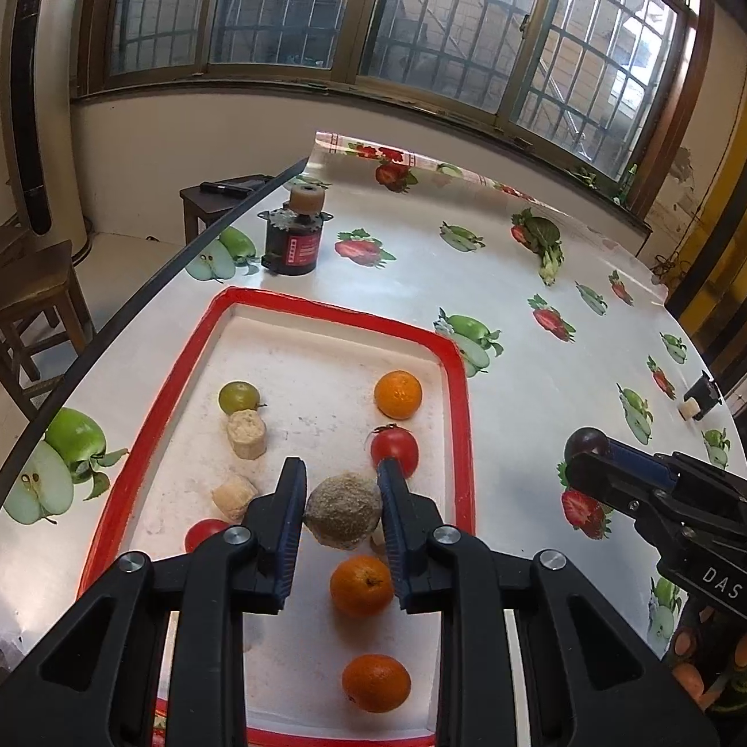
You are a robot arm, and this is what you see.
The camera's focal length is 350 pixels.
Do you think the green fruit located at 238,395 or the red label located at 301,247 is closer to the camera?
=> green fruit
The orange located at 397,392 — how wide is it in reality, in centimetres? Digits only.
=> 3
